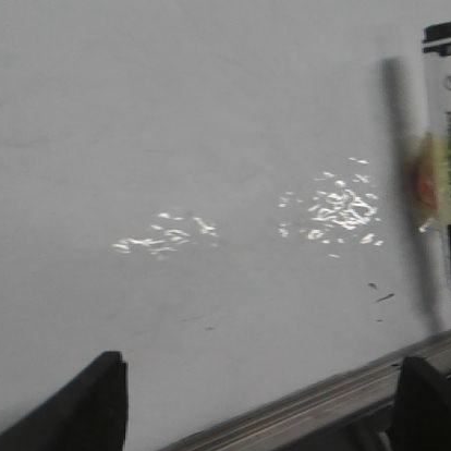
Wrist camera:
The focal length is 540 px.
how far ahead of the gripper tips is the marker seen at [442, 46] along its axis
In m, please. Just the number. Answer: 0.12
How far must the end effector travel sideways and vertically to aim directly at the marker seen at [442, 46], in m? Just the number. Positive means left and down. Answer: [-0.07, -0.07]
